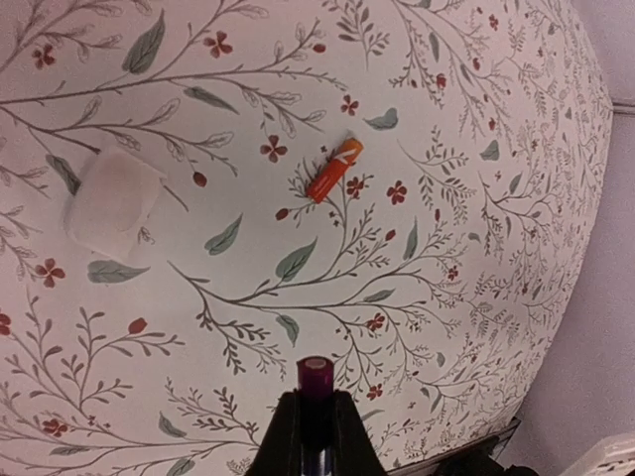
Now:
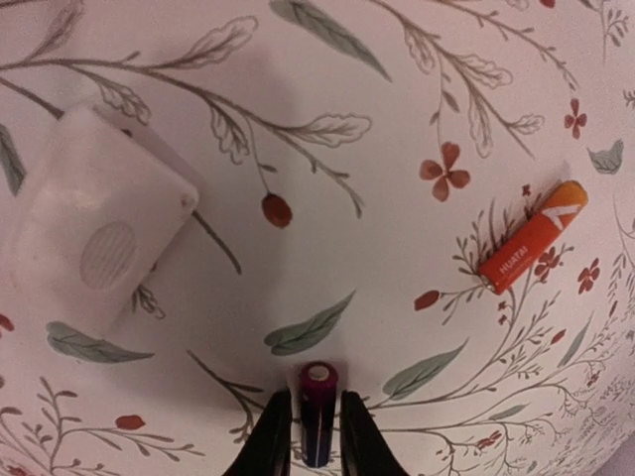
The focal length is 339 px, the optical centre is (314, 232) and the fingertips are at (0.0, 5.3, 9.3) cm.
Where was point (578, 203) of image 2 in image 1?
[355, 148]
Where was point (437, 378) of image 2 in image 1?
[306, 264]
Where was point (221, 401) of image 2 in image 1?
[189, 293]
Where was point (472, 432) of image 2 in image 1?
[357, 313]
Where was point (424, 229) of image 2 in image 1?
[269, 177]
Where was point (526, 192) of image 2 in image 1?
[324, 150]
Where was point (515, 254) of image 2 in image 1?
[321, 180]
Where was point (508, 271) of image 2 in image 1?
[318, 189]
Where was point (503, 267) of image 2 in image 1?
[316, 188]
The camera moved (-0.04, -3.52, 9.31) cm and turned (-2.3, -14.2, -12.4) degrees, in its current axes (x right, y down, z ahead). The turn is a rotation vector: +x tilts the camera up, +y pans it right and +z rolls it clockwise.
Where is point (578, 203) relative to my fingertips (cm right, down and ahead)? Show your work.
Same point in image 1: (355, 148)
Lens distortion: too large to triangulate
Depth by eye ≈ 8.1 cm
Right of the camera ≈ 8.0 cm
Down from the camera ≈ -0.9 cm
Offset = (right, down, depth) - fingertips = (8.0, -0.9, 8.1) - (0.0, 5.3, 9.3) = (8.0, -6.2, -1.2) cm
If I closed now, would that point be between the fingertips? no
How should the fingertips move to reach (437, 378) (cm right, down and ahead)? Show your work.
Same point in image 1: (306, 264)
Lens distortion: too large to triangulate
Depth by eye ≈ 10.5 cm
Right of the camera ≈ 4.2 cm
Down from the camera ≈ 5.1 cm
Offset = (right, down, depth) - fingertips = (4.2, 5.1, 10.5) - (0.0, 5.3, 9.3) = (4.2, -0.2, 1.2) cm
If I closed now, would that point be between the fingertips? maybe
